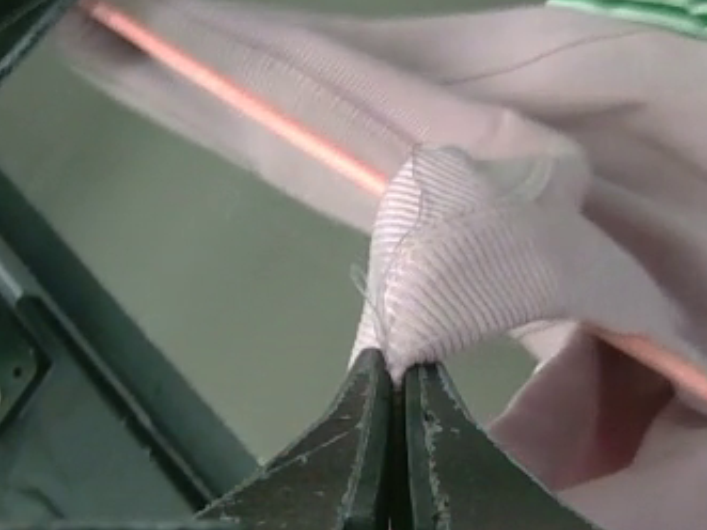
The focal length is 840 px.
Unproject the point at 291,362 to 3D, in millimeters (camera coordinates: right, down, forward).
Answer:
(-28, 45, 397)

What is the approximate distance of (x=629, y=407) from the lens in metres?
0.288

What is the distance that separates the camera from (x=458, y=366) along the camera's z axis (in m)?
0.354

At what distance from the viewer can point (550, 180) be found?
0.176 m

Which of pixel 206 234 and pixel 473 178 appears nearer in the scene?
pixel 473 178

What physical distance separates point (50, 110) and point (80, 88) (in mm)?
24

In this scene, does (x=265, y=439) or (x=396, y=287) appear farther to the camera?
(x=265, y=439)

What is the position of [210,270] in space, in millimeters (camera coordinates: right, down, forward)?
(-71, 3, 428)

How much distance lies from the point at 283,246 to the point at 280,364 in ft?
0.185

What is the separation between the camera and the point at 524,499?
83mm

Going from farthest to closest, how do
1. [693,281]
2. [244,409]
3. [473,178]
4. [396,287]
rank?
[244,409], [693,281], [473,178], [396,287]

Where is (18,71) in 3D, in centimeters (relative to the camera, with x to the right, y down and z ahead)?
(-20.2, -11.7, 52.1)

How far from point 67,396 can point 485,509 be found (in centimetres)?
40.7

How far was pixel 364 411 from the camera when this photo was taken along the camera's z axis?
0.364ft

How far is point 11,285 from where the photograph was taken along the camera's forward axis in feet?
1.584

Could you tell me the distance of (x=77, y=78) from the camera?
1.630 ft

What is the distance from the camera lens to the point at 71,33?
8.46 inches

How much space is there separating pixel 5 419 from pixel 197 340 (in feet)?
0.407

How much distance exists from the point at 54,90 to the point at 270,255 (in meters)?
0.189

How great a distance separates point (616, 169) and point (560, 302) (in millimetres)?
157

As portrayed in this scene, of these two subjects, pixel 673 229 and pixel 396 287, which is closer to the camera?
pixel 396 287

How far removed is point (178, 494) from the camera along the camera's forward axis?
1.342ft

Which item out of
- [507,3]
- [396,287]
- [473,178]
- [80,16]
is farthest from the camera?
[507,3]
